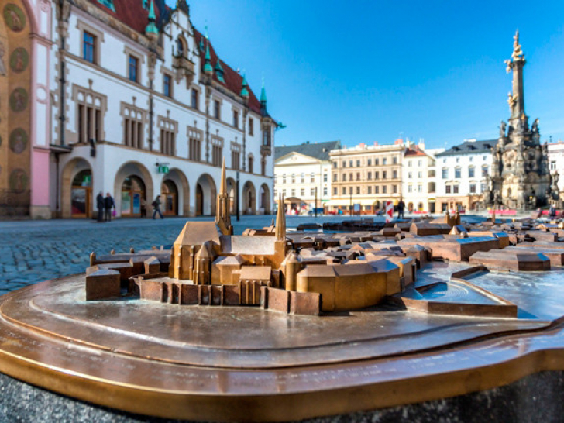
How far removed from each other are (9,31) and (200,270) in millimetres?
22962

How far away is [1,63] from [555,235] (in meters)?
23.1

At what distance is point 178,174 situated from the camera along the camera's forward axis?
27472 millimetres

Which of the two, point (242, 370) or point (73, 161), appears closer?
point (242, 370)

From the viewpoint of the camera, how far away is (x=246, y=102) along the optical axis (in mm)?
38253

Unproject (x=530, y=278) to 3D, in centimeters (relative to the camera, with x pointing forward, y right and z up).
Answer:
(238, 152, -41)

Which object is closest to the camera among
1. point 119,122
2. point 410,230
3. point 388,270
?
point 388,270

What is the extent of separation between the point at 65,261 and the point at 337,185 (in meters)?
60.8

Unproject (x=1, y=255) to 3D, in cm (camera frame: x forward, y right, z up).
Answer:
(647, -480, -75)

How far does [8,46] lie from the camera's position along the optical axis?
1858 centimetres

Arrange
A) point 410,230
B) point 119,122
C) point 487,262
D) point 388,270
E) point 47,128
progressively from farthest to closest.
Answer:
point 119,122 > point 47,128 > point 410,230 > point 487,262 > point 388,270

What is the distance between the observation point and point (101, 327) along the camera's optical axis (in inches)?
54.2

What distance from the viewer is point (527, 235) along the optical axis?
456 centimetres

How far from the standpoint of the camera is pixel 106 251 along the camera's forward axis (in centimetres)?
719

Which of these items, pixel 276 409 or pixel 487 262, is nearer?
pixel 276 409

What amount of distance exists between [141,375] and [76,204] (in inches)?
915

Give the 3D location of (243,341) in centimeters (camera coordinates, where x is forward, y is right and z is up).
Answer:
(122, -12, -42)

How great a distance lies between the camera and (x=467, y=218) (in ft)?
61.4

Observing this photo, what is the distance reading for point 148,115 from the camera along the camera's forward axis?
25.4 meters

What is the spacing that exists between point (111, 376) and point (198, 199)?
105 feet

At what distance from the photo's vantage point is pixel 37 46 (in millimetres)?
18001

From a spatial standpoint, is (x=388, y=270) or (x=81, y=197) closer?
(x=388, y=270)

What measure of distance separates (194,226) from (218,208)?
0.58m
